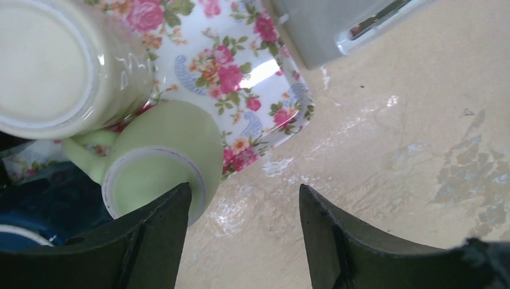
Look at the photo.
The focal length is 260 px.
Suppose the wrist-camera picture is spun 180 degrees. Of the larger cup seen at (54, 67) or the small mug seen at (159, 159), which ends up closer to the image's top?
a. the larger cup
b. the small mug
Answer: b. the small mug
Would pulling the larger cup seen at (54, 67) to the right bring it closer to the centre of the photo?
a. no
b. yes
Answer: b. yes
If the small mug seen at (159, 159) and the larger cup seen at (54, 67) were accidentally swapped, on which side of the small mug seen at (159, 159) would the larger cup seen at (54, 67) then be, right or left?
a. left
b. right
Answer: b. right
